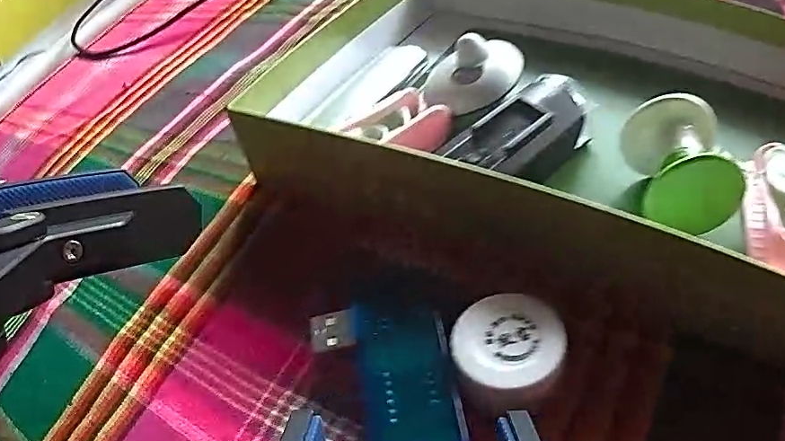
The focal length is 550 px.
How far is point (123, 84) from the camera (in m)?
0.283
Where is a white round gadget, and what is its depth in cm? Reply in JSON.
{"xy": [509, 339], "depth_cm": 12.7}
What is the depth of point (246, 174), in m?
0.205
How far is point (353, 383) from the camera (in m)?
0.147
